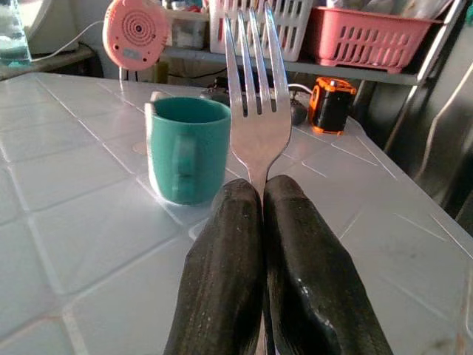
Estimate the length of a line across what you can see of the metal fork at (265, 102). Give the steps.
True size ≈ 2.3 cm
Edges: (230, 104), (289, 101)
Size in the image = sqrt((289 - 230)^2 + (104 - 101)^2) = 59 px
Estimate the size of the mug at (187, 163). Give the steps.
True size ≈ 11.1 cm
Edges: (187, 97), (187, 203)
Size in the image = 203 - 97 = 106 px
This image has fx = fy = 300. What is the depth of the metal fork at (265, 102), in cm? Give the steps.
Depth = focal length * true size / size in the image = 300 * 2.3 / 59 = 11.7 cm
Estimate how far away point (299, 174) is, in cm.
40.1
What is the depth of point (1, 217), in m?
0.26
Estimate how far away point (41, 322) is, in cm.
18.4
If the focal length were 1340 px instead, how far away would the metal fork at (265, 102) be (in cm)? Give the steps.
Depth = focal length * true size / size in the image = 1340 * 2.3 / 59 = 52.2 cm
